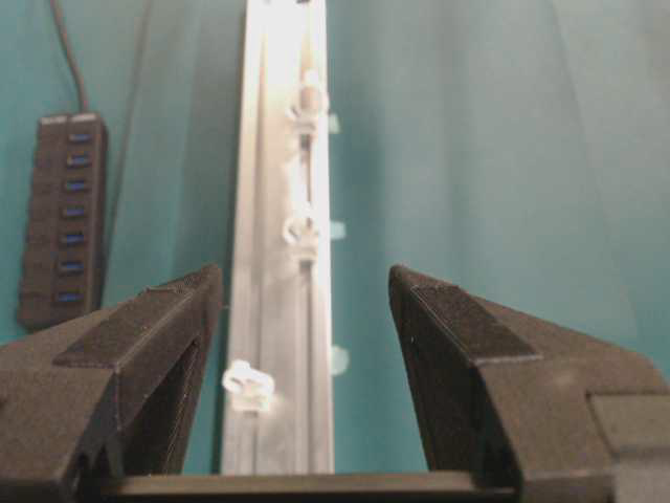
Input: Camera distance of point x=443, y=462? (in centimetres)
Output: ~12.2 cm
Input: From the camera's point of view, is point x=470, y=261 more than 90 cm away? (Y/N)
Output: N
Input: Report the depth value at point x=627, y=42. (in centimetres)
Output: ~53.8 cm
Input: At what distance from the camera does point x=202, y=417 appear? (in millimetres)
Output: ~390 mm
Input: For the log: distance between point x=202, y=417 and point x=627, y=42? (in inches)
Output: ~17.3 in
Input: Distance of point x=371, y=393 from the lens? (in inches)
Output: ~15.7 in
